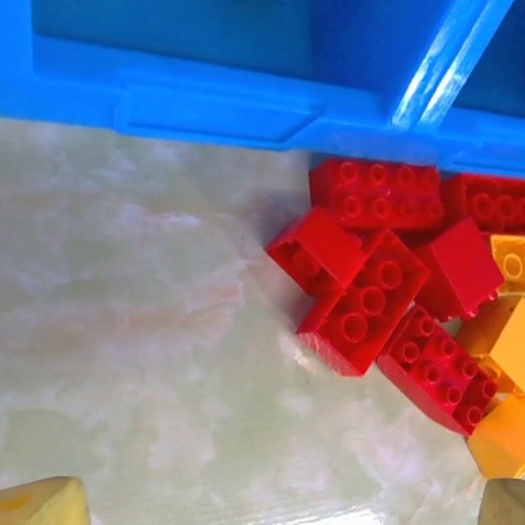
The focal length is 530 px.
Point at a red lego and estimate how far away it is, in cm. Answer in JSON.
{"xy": [350, 324], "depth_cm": 24.0}
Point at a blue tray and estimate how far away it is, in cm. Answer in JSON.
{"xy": [516, 78], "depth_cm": 32.3}
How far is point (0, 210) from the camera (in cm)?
20.4
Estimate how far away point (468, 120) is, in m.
0.231
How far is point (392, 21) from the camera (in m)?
0.205
